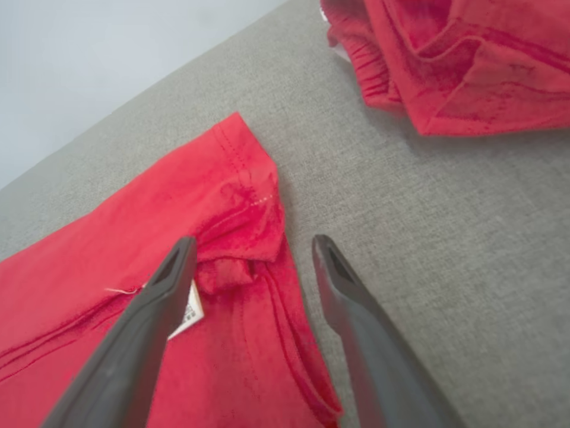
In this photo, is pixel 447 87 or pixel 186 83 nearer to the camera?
pixel 447 87

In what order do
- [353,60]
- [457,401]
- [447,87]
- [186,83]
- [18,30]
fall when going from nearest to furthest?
[457,401] → [447,87] → [353,60] → [186,83] → [18,30]

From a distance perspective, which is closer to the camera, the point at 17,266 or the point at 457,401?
the point at 457,401

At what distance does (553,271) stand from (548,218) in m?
0.019

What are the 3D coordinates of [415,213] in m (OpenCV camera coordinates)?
(0.052, 0.000, 0.121)

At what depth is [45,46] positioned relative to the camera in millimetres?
389

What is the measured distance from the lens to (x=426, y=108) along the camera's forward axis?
0.374 feet

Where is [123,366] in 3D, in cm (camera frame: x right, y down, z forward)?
(-3.5, 3.3, 5.9)

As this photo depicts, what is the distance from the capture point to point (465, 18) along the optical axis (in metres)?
0.092

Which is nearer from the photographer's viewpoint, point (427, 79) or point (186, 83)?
point (427, 79)

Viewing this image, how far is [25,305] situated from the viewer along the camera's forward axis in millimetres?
160

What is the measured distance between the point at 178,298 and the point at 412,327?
0.078m

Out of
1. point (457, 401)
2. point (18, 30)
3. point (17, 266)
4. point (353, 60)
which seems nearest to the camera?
point (457, 401)

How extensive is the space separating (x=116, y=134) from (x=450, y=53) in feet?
0.895

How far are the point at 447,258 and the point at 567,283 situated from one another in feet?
0.113

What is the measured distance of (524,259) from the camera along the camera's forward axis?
0.330 ft

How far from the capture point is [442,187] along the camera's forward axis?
12.3cm

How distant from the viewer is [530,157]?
0.386ft

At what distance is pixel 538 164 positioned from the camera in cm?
11.5

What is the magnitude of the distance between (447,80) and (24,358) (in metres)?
0.238

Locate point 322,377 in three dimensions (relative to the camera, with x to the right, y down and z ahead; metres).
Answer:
(0.013, 0.055, 0.096)

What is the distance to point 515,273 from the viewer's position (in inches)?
3.91

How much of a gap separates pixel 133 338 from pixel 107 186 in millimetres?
186
